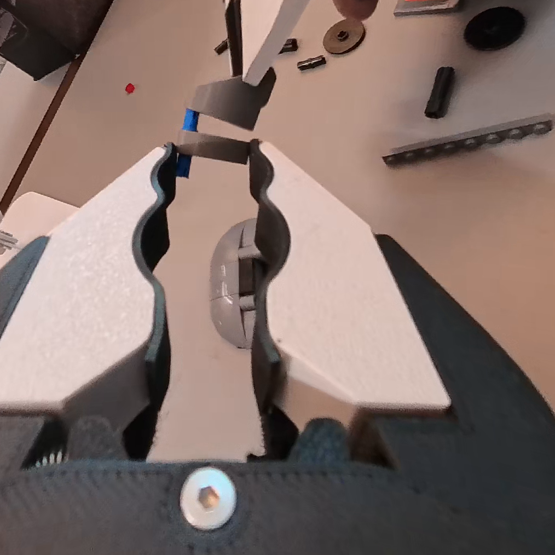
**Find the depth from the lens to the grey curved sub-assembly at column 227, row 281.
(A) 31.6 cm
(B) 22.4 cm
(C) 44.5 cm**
B

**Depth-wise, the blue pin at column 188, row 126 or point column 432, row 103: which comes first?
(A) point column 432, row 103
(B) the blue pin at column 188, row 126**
B

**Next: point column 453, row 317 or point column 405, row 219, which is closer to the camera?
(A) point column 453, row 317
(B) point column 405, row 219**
A

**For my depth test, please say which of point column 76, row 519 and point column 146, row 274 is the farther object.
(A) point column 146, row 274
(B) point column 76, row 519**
A

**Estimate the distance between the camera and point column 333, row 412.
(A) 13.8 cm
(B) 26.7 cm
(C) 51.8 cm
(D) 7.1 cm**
D

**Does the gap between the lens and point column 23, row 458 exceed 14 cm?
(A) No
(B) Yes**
A

